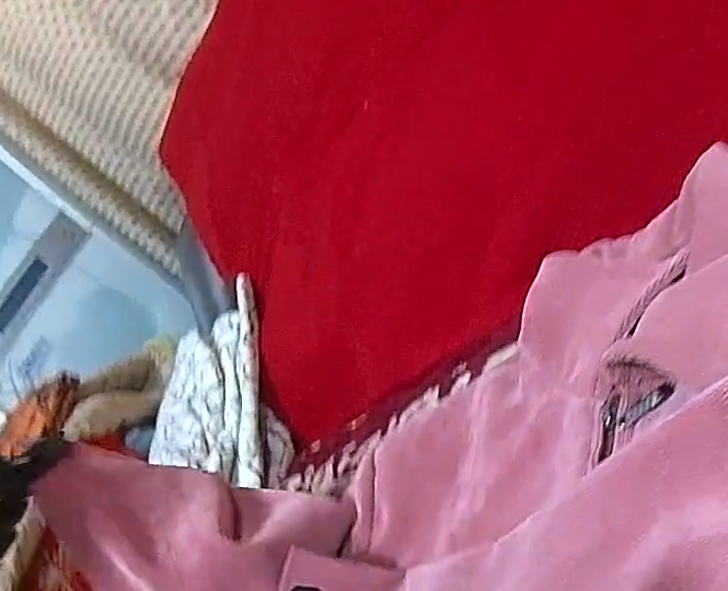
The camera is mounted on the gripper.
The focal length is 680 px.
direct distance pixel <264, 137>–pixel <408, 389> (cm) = 36.2
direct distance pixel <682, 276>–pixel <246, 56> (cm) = 64.5
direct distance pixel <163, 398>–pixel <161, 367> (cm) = 13.4
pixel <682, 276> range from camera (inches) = 9.9
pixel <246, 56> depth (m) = 0.765
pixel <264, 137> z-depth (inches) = 30.4
